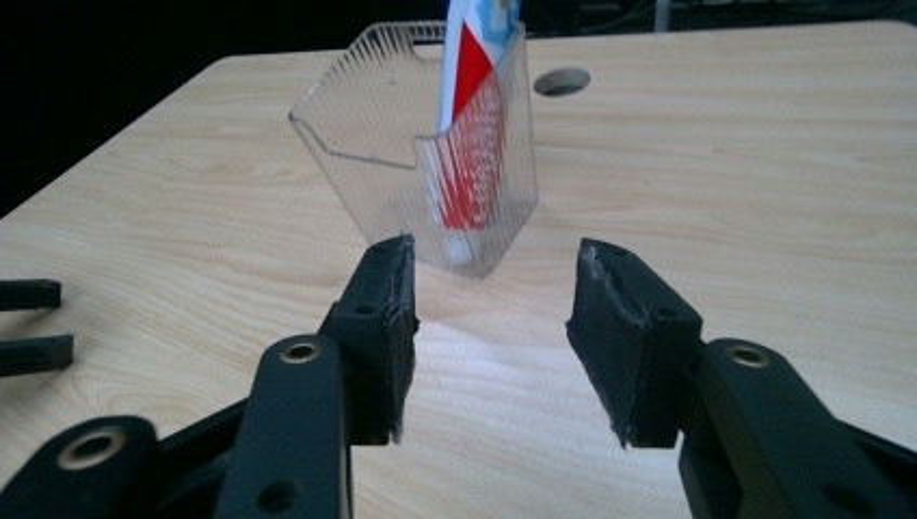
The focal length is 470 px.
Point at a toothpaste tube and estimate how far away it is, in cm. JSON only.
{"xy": [459, 189], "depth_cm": 23.1}
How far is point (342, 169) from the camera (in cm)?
26.8
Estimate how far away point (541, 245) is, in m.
0.29
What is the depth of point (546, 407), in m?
0.22
